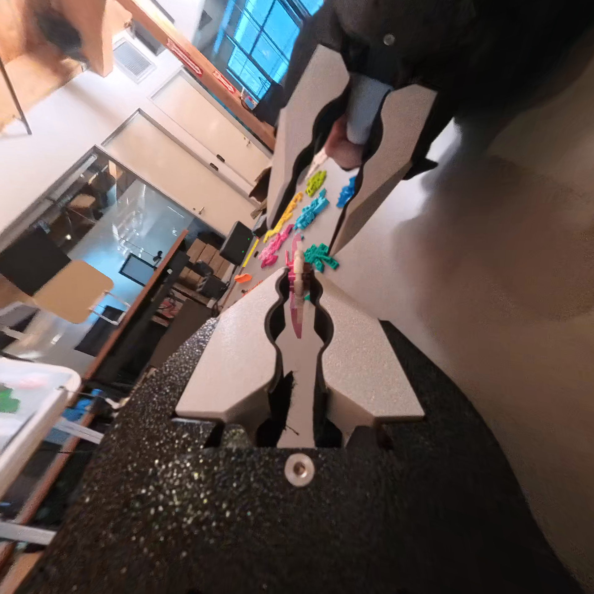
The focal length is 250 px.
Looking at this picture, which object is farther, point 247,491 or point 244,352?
point 244,352

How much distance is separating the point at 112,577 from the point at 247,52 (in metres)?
7.05

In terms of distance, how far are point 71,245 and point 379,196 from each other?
4.29 m

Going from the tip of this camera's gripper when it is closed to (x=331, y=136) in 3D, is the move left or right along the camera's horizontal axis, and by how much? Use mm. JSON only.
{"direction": "right", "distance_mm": 26}

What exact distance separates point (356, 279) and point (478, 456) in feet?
0.59

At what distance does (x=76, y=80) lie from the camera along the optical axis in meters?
3.38

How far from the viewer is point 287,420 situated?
0.20 metres

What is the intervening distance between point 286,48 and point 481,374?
657.3 centimetres

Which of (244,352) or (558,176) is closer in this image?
(244,352)

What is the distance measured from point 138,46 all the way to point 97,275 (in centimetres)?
466.1

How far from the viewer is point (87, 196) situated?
3.37 metres

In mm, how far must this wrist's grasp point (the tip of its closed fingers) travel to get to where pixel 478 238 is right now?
112

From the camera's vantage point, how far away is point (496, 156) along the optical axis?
6.91 inches

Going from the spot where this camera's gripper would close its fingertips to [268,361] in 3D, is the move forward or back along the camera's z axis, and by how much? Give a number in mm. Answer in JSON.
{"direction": "back", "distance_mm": 74}

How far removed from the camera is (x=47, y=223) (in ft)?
10.18

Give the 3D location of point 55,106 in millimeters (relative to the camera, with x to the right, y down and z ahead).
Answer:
(-3122, -2459, 3218)

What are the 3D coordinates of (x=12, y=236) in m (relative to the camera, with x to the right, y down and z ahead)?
(-3.324, -0.710, 2.909)

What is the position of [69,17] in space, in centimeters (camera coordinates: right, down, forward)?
(-274.8, -337.6, 301.0)

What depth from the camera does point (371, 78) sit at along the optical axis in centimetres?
15.5

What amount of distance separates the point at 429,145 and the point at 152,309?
1.80 metres

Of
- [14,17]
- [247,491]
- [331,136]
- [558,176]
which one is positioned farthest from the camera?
[14,17]

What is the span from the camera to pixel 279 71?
4.88 metres

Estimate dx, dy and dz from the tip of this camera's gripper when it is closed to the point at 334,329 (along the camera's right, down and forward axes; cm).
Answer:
(1.3, 2.7, -6.3)

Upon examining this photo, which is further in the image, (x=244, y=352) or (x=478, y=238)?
(x=478, y=238)

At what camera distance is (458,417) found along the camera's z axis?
6.3 centimetres

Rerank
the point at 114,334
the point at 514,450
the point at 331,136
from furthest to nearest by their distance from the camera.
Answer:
the point at 114,334 → the point at 331,136 → the point at 514,450

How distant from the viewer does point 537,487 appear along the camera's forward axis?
8.4 centimetres
